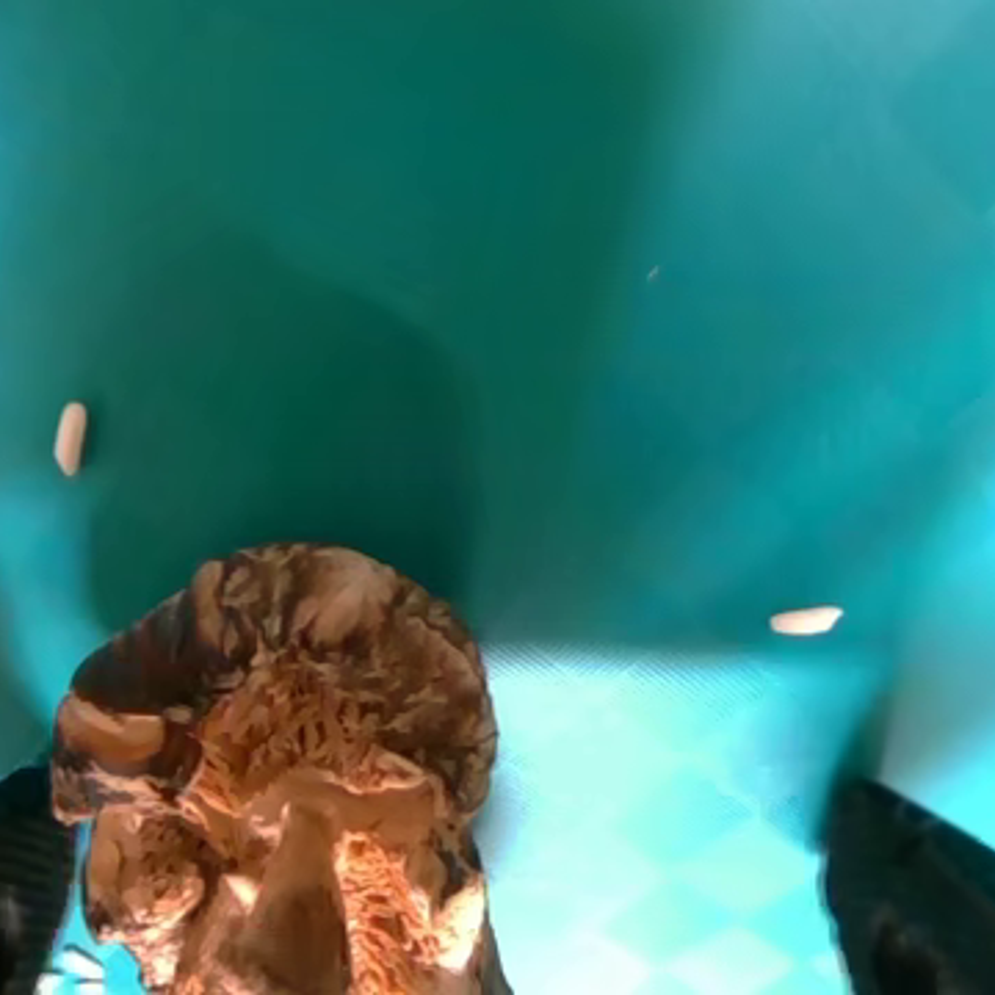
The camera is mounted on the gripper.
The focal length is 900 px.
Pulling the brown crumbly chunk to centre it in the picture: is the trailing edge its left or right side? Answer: left
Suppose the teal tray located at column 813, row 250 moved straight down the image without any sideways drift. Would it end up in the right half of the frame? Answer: yes
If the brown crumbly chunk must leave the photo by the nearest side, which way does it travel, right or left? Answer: left
